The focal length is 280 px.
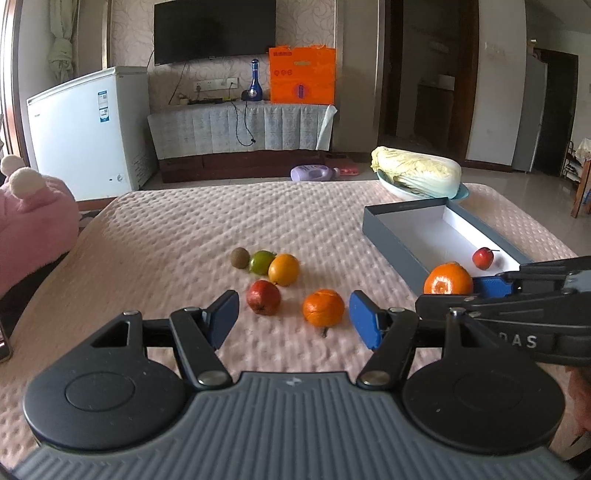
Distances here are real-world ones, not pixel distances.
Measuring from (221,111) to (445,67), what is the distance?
10.148ft

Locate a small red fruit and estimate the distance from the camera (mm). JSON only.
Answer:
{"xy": [483, 257], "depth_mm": 311}

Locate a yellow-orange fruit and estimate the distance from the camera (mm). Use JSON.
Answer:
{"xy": [283, 270], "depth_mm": 298}

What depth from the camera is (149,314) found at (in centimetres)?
25.8

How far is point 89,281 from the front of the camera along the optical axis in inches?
11.23

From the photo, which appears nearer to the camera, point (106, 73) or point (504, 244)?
point (504, 244)

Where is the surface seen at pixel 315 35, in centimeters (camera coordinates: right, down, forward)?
(15.4, -148.8, 170.5)

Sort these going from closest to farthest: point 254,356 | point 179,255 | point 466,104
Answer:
point 254,356, point 179,255, point 466,104

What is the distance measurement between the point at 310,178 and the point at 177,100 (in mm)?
1234

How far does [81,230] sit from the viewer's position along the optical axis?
38.0cm

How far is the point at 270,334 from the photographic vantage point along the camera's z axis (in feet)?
0.816

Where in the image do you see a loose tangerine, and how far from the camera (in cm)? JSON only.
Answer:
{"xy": [323, 307], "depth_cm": 24.5}

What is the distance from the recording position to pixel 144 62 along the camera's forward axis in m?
1.615

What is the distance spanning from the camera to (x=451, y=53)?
8.741ft

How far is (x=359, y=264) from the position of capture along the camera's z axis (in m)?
0.342

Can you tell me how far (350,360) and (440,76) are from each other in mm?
3426

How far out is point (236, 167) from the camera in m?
1.769

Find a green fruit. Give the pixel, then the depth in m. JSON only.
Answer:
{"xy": [260, 262], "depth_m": 0.313}

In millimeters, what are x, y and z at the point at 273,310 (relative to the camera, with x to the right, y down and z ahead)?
(-22, 78, 266)

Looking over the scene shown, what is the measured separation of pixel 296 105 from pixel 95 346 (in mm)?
1734

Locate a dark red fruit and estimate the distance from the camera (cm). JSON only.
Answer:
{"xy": [263, 297], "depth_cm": 25.8}

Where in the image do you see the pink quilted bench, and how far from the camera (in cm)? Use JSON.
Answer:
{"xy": [185, 229], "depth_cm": 40.8}

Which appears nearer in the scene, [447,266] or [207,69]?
[447,266]
